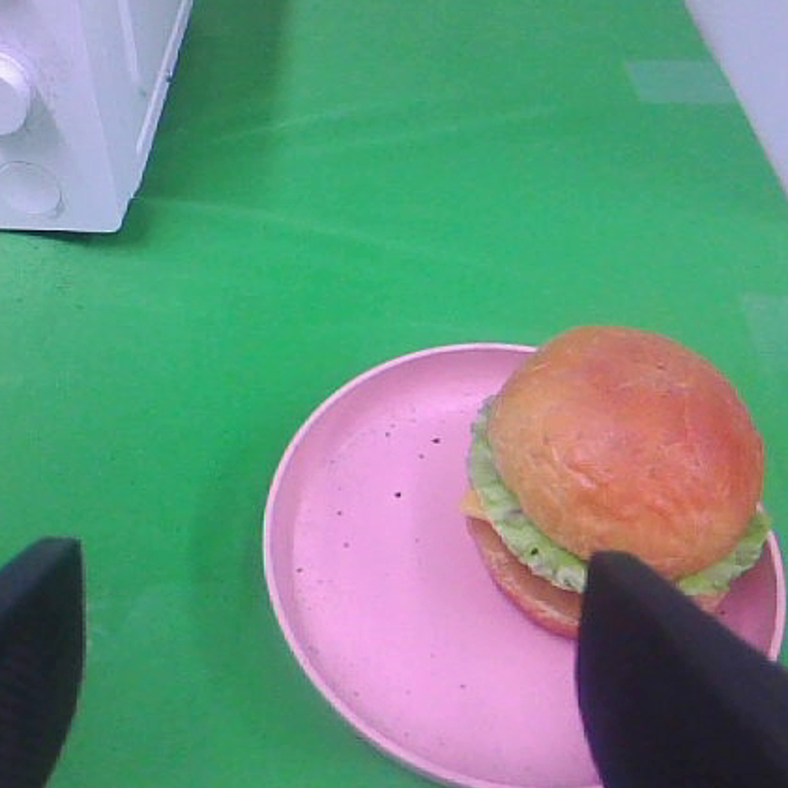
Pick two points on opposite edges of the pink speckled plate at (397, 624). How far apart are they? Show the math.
True span ≈ 18.8 cm
Edge pixels: (382, 366), (450, 785)
Span in pixels = √((450 − 382)² + (785 − 366)²) = 424 px
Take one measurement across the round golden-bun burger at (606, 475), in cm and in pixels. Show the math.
True span ≈ 11.5 cm
Edge pixels: (463, 503), (763, 445)
Span in pixels = √((763 − 463)² + (503 − 445)²) = 306 px
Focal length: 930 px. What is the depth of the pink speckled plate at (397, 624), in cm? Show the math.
Depth = focal length × true span / span in pixels = 930 × 18.8 / 424 = 41.2 cm
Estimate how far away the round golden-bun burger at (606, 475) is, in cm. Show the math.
Depth = focal length × true span / span in pixels = 930 × 11.5 / 306 = 35.0 cm
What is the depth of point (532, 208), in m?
0.57
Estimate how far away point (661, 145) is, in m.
0.62
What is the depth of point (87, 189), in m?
0.50
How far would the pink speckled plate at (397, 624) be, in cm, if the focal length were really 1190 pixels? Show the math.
Depth = focal length × true span / span in pixels = 1190 × 18.8 / 424 = 52.8 cm
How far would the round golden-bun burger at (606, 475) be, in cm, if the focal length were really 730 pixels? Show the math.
Depth = focal length × true span / span in pixels = 730 × 11.5 / 306 = 27.4 cm
